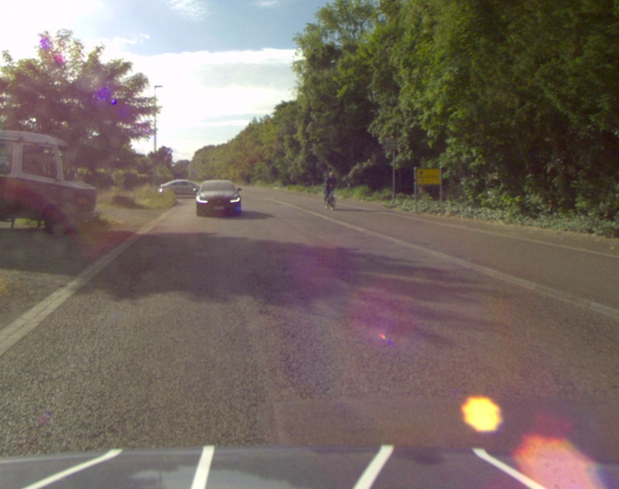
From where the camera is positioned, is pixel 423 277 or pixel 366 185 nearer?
pixel 423 277

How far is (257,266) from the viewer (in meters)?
10.2

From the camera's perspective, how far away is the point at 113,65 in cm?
1413

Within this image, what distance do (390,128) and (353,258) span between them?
48.0 feet

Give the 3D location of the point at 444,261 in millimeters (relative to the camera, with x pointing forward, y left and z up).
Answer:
(10694, -2365, -265)

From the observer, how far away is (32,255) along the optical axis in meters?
9.91

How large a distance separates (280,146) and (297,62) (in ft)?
34.0

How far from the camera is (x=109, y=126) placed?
13890mm

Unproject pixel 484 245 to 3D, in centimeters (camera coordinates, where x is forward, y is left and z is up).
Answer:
(1295, -372, 5)

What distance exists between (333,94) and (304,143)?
204 inches

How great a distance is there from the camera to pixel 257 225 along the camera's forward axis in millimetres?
18955

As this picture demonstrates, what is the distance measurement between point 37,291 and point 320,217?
49.6 ft

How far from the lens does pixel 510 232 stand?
15536 mm

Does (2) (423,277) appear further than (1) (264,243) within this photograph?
No

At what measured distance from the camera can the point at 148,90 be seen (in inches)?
604

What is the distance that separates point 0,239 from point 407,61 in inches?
560

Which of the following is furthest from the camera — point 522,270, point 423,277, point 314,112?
point 314,112

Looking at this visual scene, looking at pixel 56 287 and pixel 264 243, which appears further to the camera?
pixel 264 243

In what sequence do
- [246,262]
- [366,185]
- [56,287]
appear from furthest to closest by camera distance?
[366,185], [246,262], [56,287]

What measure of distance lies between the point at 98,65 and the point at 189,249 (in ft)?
23.4

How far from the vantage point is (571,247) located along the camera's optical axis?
12.5 meters

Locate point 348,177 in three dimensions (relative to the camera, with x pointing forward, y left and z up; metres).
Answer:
(36.83, -2.25, 4.63)

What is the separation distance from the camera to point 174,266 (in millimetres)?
9948
